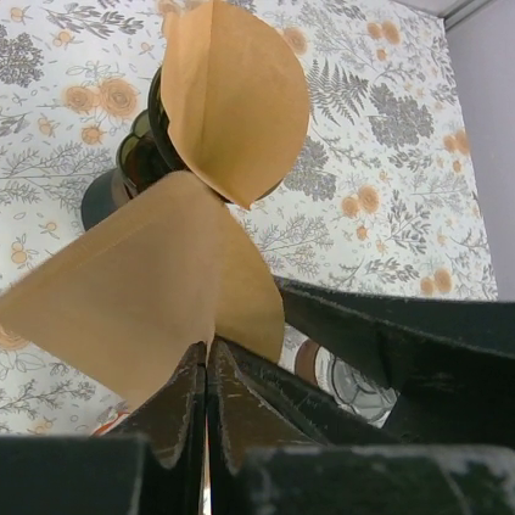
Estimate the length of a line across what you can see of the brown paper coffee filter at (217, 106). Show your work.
Actual span ≈ 8.5 cm
Edges: (169, 116), (307, 89)
Apparent span = sqrt((307 - 169)^2 + (116 - 89)^2) = 141 px
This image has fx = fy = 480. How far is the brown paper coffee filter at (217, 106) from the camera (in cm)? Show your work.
Depth = focal length * actual span / apparent span = 480 * 8.5 / 141 = 28.9 cm
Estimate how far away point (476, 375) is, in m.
0.135
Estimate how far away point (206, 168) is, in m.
0.351
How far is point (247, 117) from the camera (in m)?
0.317
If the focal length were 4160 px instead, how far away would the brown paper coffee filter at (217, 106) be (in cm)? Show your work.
Depth = focal length * actual span / apparent span = 4160 * 8.5 / 141 = 250.8 cm
